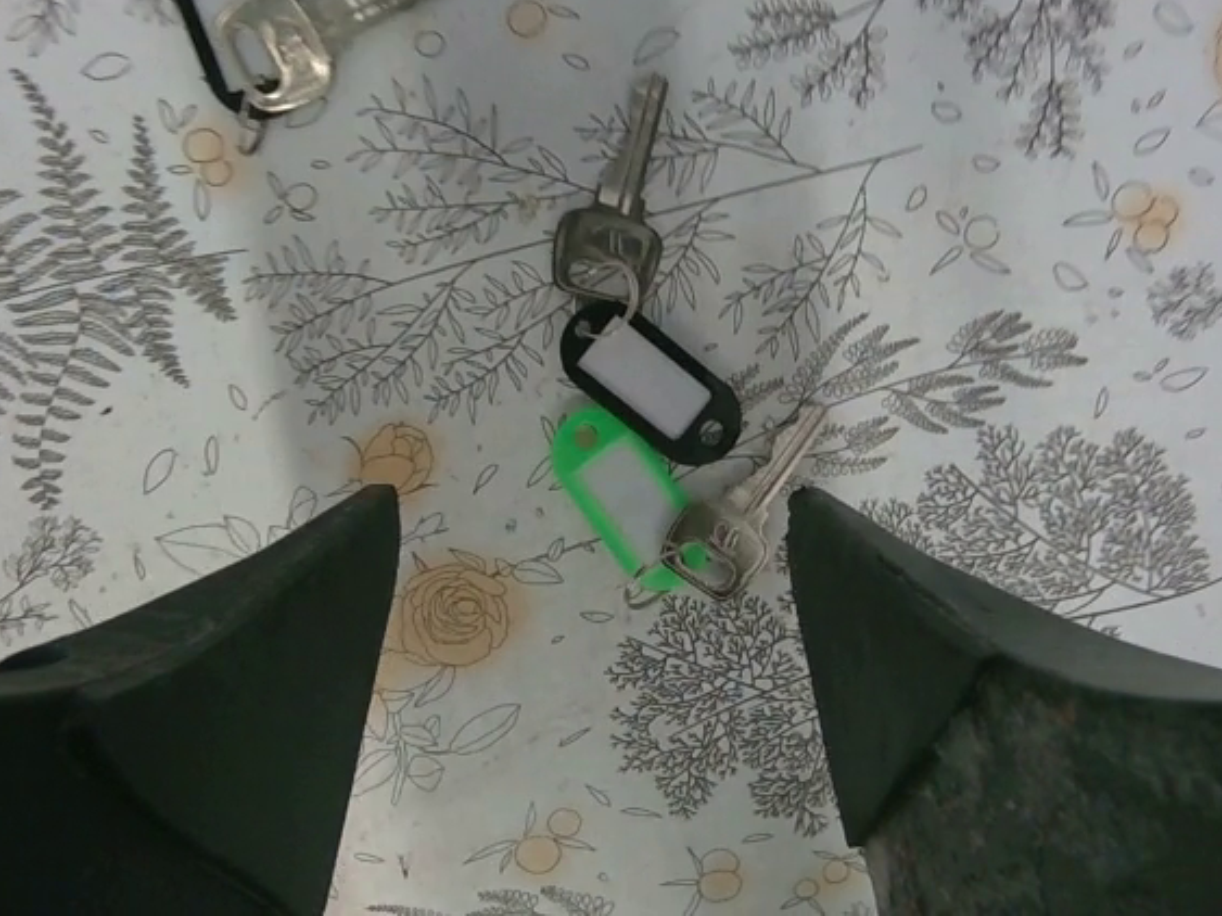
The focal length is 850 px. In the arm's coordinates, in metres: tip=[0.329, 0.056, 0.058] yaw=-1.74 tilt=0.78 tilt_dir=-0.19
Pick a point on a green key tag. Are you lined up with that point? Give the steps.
Green key tag: at (611, 472)
Spot straight below the gripper: (589, 464)
Offset right in the picture: about 0.005 m
Offset up in the picture: about -0.001 m
Picture right, in the arm's axes = (cos(yaw), sin(yaw)) = (cos(-1.74), sin(-1.74)) = (-0.168, -0.986)
Picture up, in the arm's axes = (-sin(yaw), cos(yaw)) = (0.986, -0.168)
Move = offset right * picture right + offset up * picture up = 0.005 * (-0.168, -0.986) + (-0.001) * (0.986, -0.168) = (-0.002, -0.005) m
Target = tip + move = (0.329, 0.056) + (-0.002, -0.005) = (0.327, 0.051) m
Distance to move = sqrt((-0.002)^2 + (-0.005)^2) = 0.005 m
Lined up (within 0.02 m)? 0.005 < 0.02, so yes
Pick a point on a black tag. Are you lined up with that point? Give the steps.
Black tag: at (715, 428)
Spot straight below the gripper: (589, 464)
Offset right in the picture: about 0.030 m
Offset up in the picture: about 0.008 m
Picture right, in the arm's axes = (cos(yaw), sin(yaw)) = (cos(-1.74), sin(-1.74)) = (-0.168, -0.986)
Picture up, in the arm's axes = (-sin(yaw), cos(yaw)) = (0.986, -0.168)
Move = offset right * picture right + offset up * picture up = 0.030 * (-0.168, -0.986) + 0.008 * (0.986, -0.168) = (0.003, -0.031) m
Target = tip + move = (0.329, 0.056) + (0.003, -0.031) = (0.332, 0.025) m
Distance to move = sqrt(0.003^2 + (-0.031)^2) = 0.031 m
Lined up (within 0.02 m)? 0.031 >= 0.02, so no
